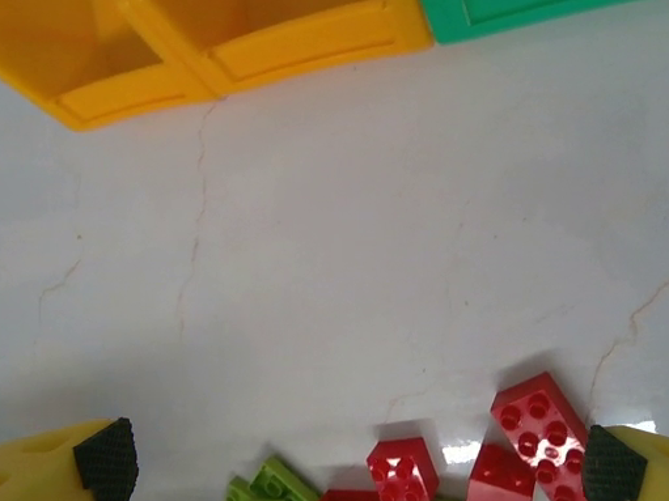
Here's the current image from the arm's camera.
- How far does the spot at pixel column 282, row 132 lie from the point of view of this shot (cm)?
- 30.2 cm
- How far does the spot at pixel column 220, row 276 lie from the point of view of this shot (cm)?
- 34.7 cm
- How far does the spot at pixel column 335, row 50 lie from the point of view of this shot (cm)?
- 23.9 cm
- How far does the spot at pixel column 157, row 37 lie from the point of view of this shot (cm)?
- 24.6 cm
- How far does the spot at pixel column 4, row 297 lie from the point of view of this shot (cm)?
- 46.8 cm
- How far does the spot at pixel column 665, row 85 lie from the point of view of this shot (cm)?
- 21.3 cm
